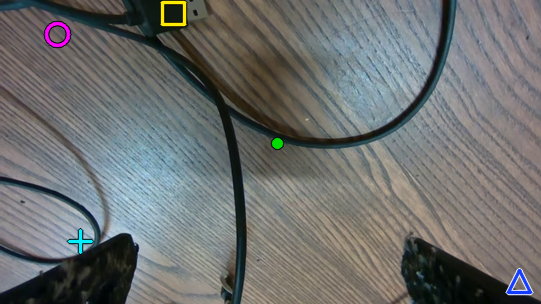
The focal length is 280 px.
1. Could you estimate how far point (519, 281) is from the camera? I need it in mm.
approximately 207 millimeters
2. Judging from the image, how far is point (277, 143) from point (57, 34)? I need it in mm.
approximately 124 millimeters
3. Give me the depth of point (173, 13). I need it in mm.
approximately 117 millimeters
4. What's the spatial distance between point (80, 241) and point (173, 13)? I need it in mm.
approximately 168 millimeters
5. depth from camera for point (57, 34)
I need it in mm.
approximately 135 millimeters
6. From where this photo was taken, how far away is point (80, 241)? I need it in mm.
approximately 189 millimeters
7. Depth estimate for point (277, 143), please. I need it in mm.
approximately 160 millimeters
